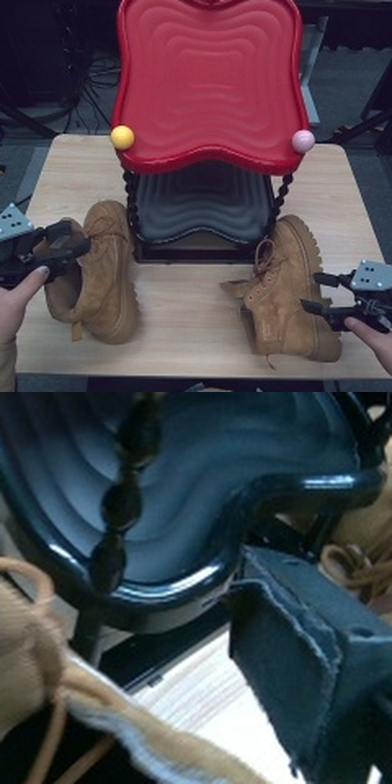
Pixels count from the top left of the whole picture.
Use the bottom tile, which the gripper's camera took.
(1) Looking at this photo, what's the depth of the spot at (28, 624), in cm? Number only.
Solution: 10.9
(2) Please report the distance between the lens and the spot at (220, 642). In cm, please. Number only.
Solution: 37.5
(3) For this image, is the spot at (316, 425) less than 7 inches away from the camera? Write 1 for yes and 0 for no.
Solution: 0
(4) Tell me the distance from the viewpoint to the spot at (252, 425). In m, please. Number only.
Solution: 0.349
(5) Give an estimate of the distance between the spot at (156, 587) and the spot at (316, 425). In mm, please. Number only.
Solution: 206
